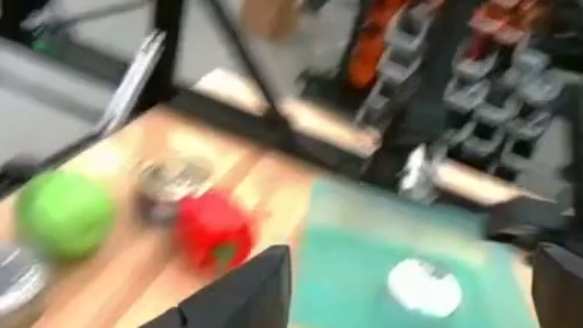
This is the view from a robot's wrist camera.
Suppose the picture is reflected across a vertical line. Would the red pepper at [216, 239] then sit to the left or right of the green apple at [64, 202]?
left
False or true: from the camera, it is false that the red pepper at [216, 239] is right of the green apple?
false
